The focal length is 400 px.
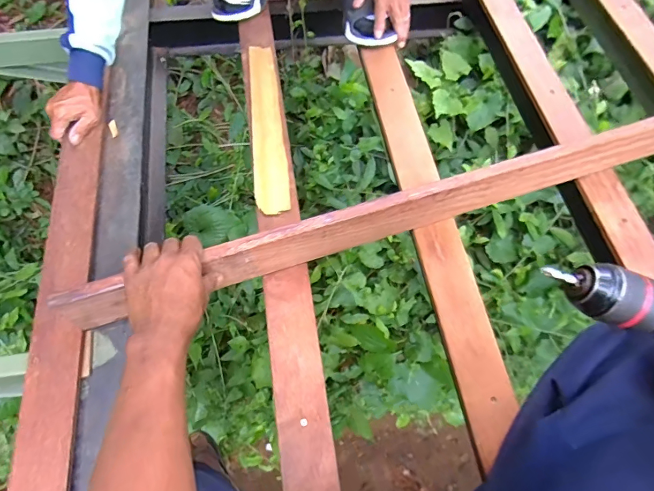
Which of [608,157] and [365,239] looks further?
[608,157]

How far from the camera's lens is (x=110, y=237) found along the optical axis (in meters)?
0.579

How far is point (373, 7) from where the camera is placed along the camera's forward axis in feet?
2.497

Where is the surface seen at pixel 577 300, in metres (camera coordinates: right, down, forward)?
(0.187, 0.042, 0.324)

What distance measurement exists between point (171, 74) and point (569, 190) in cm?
102.4

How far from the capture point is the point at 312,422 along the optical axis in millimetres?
483

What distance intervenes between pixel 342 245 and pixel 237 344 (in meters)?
0.503

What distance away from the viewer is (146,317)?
0.387 metres

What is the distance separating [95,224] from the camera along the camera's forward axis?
0.575 metres

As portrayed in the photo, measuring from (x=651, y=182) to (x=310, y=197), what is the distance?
81.3 centimetres

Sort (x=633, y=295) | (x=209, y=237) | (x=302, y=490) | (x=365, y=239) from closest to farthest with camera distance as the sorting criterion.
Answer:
1. (x=633, y=295)
2. (x=302, y=490)
3. (x=365, y=239)
4. (x=209, y=237)

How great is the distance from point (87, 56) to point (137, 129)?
0.138 metres

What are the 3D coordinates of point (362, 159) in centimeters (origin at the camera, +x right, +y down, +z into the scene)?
(9.1, -23.1, 110.0)

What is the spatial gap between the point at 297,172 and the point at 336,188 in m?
0.126

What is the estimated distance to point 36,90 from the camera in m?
1.035

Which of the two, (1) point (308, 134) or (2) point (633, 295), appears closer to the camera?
(2) point (633, 295)

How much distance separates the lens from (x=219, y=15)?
0.781 meters

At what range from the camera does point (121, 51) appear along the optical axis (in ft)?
2.428

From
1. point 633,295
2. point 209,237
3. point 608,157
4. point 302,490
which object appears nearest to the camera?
point 633,295

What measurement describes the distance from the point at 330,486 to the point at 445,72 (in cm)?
91.2

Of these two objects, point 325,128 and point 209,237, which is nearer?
point 209,237

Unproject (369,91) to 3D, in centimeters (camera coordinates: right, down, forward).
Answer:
(7.8, -29.2, 78.1)

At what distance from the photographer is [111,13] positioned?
2.097ft
